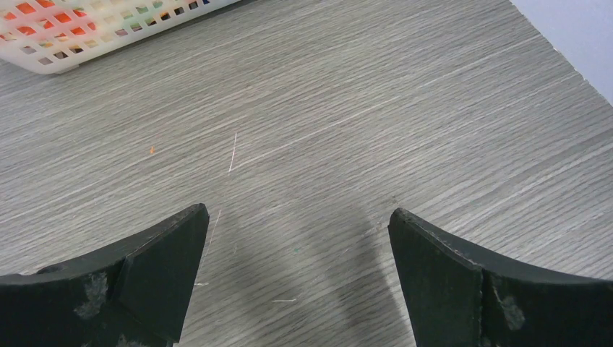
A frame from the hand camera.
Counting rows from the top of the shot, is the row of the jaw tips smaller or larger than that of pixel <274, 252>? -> The row number is smaller for the jaw tips.
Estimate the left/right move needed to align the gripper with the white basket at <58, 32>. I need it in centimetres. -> Best guess: 14.6 centimetres to the left.
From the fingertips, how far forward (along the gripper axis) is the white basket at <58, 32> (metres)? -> That'd be 0.107 metres.
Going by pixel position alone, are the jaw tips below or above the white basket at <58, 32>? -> The jaw tips appear below the white basket at <58, 32> in the image.
